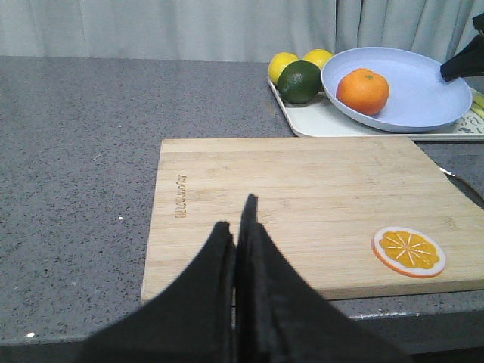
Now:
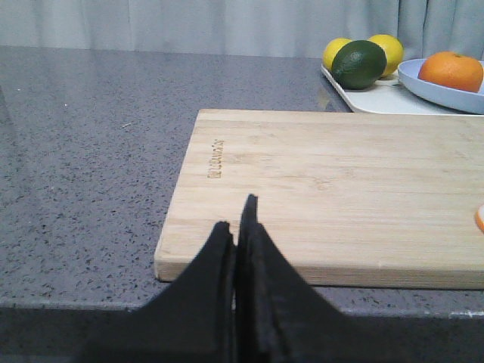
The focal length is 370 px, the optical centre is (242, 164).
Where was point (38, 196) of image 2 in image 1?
[34, 241]
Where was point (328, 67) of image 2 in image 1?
[274, 81]
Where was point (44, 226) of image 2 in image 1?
[46, 270]
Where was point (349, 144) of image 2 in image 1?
[287, 174]
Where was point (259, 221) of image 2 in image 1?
hidden
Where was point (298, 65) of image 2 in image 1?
[248, 72]
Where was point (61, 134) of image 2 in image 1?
[39, 171]
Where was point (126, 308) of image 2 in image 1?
hidden
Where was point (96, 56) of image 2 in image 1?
[52, 66]
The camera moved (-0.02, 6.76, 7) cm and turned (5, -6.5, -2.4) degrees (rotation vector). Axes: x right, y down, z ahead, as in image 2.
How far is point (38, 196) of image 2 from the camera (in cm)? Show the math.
Match in image 1: (34, 241)
Lens distortion: small
Corrected for the turn = (34, 241) rotated by (-5, 6.5, 2.4) degrees = (79, 262)
Shift in y = 262 - 196 = 66 px
Pixels from centre = 262 - 164 = 98 px
Depth = (focal length · move down - pixels from centre · move ahead) / shift = (370 · 6.76 - 98 · 7) / 66 = (2501.2 - 686) / 66 = 1815.2 / 66 = 27.5 cm
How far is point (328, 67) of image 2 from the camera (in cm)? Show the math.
Match in image 1: (274, 81)
Lens distortion: small
Corrected for the turn = (274, 81) rotated by (-5, 6.5, 2.4) degrees = (319, 116)
Shift in y = 116 - 67 = 49 px
Pixels from centre = 116 - 164 = -48 px
Depth = (focal length · move down - pixels from centre · move ahead) / shift = (370 · 6.76 - (-48) · 7) / 49 = (2501.2 - (-336)) / 49 = 2837.2 / 49 = 57.9 cm
